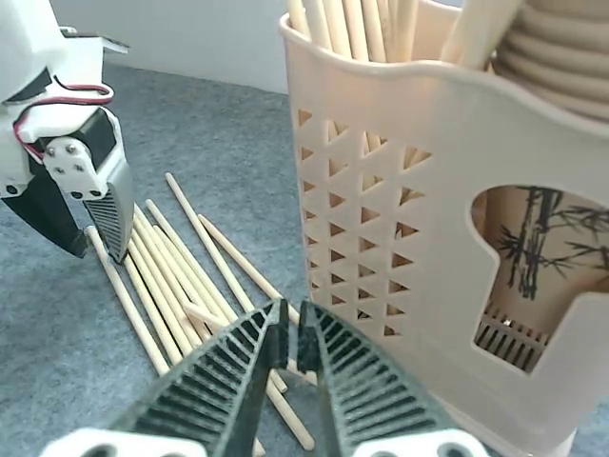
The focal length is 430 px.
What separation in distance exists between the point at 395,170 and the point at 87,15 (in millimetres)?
609

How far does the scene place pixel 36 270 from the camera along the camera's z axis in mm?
278

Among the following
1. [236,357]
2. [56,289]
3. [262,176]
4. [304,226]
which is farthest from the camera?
[262,176]

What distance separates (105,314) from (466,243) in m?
0.209

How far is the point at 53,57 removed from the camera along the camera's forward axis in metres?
0.210

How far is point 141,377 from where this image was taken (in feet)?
0.719

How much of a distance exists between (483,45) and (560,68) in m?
0.018

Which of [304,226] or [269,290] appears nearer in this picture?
[304,226]

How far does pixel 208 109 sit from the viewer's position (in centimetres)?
46.9

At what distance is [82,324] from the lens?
24.5 centimetres

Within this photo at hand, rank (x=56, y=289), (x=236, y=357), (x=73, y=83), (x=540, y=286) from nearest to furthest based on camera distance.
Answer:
(x=236, y=357) → (x=540, y=286) → (x=73, y=83) → (x=56, y=289)

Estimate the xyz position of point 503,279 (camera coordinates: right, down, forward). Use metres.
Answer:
(0.064, 0.017, 0.147)

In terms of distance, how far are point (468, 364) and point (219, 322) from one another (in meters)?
0.131

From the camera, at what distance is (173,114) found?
460mm

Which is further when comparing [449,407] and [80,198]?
[80,198]

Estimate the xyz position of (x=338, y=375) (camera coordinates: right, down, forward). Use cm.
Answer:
(0.5, 3.2, 9.5)

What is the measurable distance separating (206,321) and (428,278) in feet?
0.437

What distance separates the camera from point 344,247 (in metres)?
0.183

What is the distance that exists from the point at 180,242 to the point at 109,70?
15.28 inches

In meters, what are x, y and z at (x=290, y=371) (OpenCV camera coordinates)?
(-0.013, 0.074, 0.222)

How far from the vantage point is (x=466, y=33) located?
10.6 centimetres

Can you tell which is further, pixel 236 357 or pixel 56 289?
pixel 56 289

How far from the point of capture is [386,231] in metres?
0.161
